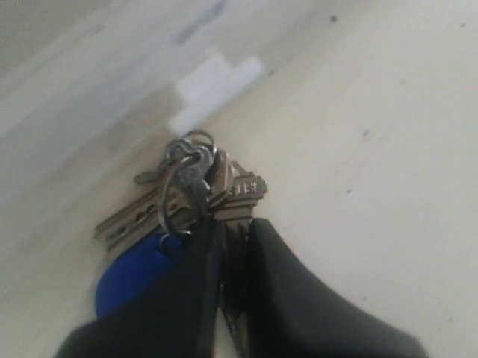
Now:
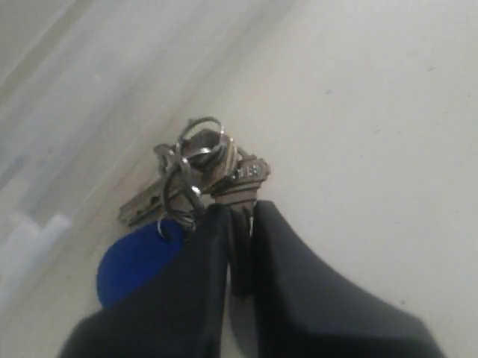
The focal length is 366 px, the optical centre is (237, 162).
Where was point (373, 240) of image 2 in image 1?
[474, 138]
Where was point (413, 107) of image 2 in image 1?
out of view
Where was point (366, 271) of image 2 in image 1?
[461, 165]
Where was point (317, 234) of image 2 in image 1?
[422, 124]
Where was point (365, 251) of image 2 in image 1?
[464, 147]
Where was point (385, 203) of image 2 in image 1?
out of view
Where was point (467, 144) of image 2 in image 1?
out of view
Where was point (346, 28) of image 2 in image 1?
out of view
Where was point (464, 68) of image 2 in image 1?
out of view
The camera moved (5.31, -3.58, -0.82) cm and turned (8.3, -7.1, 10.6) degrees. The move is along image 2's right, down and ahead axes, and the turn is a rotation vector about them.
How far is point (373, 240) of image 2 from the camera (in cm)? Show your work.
In image 1: (474, 138)
Lens distortion: small
With the camera's turn undone = (474, 138) rotated by (-8.3, 7.1, -10.6) degrees = (537, 140)
Disparity in x = 537 - 373 = 164 px
Pixels from centre = 537 - 237 = 300 px
Depth = (focal length · move right - pixels from centre · move ahead) / disparity = (366 · 5.31 - 300 · (-0.82)) / 164 = (1943.46 - (-246)) / 164 = 2189.46 / 164 = 13.4 cm
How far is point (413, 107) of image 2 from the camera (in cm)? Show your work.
In image 1: out of view, so can't triangulate
Estimated depth ≈ 14.4 cm
